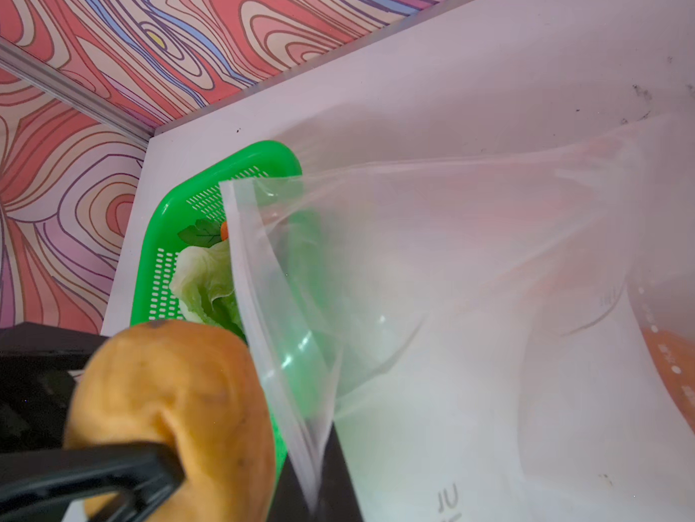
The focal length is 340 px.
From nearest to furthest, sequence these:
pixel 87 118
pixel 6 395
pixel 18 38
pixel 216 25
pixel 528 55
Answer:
pixel 6 395, pixel 528 55, pixel 216 25, pixel 18 38, pixel 87 118

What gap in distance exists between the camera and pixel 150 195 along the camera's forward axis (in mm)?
675

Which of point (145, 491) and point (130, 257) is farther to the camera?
point (130, 257)

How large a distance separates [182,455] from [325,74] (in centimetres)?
49.5

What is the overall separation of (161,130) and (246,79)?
0.285 metres

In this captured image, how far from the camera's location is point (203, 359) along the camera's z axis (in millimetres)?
102

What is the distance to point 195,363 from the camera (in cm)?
10.1

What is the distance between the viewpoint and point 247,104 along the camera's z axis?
0.568m

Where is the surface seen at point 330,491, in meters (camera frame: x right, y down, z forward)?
(-0.004, 0.043, 0.069)

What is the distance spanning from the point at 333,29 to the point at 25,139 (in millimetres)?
601

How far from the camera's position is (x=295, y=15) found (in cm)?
45.8

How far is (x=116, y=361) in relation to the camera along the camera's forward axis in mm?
99

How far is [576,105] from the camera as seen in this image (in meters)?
0.308

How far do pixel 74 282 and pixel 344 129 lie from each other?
2.032ft

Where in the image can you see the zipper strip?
[248,278]

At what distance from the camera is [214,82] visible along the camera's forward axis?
589 millimetres

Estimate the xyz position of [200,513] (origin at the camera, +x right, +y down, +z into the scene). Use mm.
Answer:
(-42, 67, 96)

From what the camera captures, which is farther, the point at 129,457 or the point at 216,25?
the point at 216,25
